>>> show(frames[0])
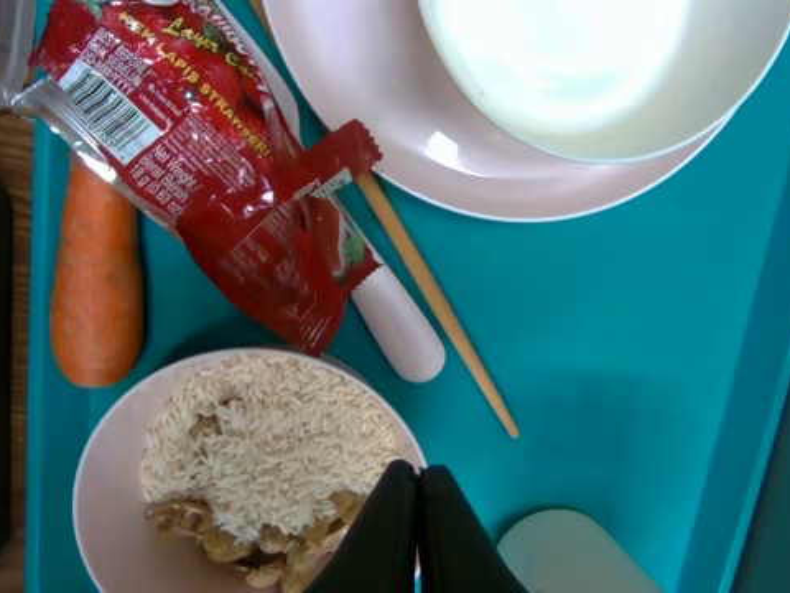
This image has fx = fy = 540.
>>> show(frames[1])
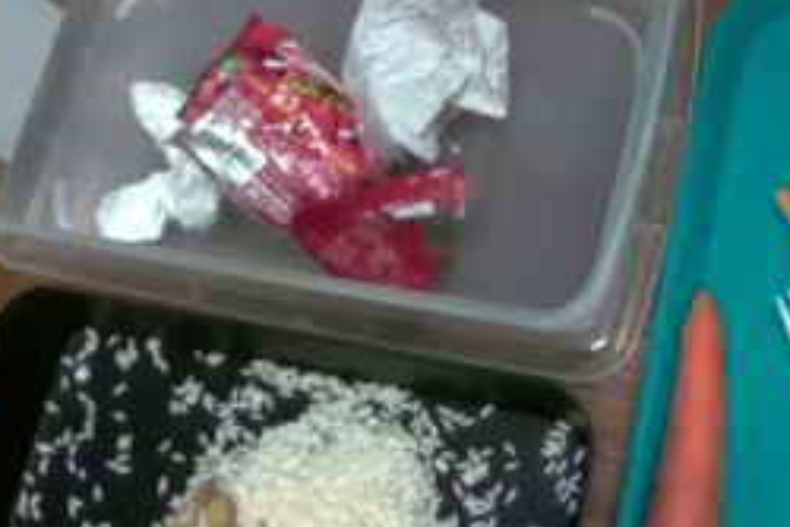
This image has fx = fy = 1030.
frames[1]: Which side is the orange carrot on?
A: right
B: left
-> A
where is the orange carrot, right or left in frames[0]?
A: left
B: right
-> A
